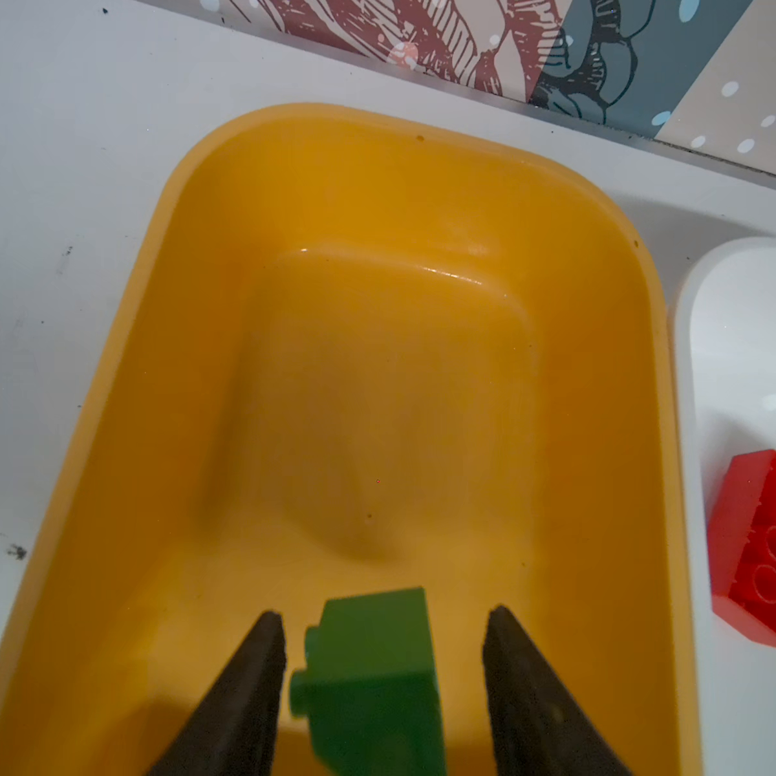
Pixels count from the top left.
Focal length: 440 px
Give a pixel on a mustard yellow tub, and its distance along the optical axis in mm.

(657, 376), 136 millimeters

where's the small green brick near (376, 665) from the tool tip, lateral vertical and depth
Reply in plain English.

Go 1 millimeter to the left, 1 millimeter down and 6 millimeters back.

